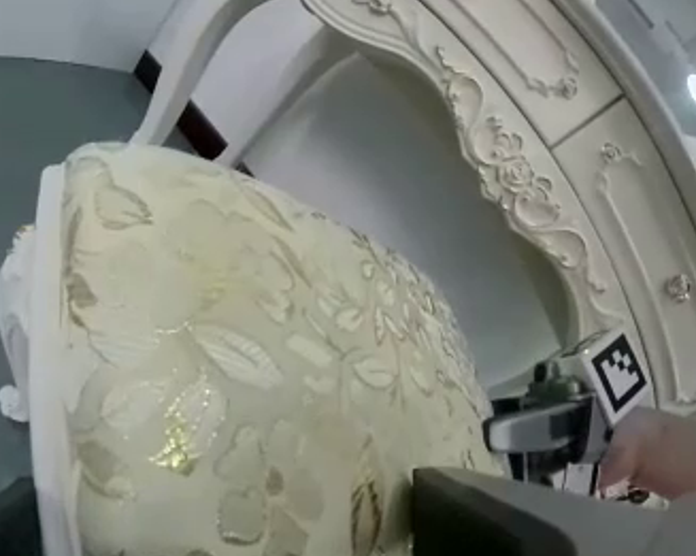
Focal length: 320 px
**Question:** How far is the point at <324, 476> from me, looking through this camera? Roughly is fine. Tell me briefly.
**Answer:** 9 cm.

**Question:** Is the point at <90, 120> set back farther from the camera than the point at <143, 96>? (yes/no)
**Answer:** no

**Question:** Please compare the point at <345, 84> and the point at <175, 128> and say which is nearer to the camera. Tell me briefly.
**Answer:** The point at <345, 84>.

